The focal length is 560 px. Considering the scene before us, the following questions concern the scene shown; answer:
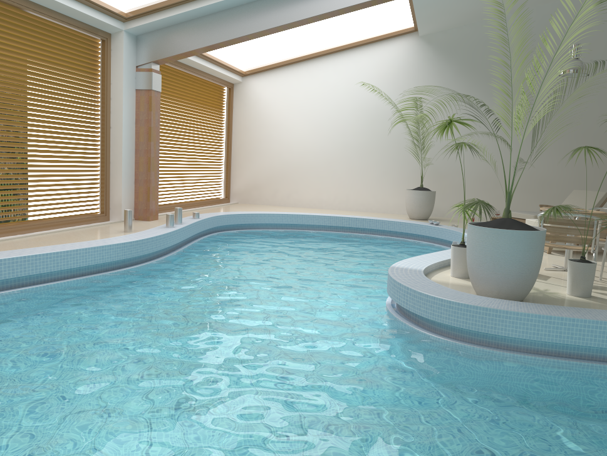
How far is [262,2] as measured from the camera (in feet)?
28.3

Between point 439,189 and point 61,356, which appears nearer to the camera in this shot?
point 61,356

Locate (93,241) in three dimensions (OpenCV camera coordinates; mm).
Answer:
(-2474, 155, 6534)

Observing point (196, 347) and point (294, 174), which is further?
point (294, 174)

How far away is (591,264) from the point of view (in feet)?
16.7

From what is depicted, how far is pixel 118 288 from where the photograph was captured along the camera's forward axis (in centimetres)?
569

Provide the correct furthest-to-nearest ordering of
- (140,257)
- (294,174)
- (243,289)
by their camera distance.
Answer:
1. (294,174)
2. (140,257)
3. (243,289)

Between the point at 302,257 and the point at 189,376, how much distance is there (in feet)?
15.5

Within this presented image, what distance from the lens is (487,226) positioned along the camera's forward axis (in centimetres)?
485

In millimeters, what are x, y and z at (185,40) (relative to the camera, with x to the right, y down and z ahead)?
(-1903, -3027, 8987)

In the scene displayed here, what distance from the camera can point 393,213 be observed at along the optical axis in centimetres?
1338

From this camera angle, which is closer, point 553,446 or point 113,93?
point 553,446

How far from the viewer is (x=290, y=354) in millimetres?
3999

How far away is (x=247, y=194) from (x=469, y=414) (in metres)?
11.5

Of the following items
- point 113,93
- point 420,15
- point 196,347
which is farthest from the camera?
point 420,15

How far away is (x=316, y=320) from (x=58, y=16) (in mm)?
5818

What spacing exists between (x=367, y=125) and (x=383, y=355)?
990cm

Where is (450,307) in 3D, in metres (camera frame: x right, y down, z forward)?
(1.18, 0.63, 4.45)

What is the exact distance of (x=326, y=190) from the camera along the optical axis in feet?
45.0

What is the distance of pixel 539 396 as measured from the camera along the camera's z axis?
3.45 metres

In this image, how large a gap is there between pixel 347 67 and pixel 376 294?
861 centimetres

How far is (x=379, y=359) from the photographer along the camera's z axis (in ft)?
13.0

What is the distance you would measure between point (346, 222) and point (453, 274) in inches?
217
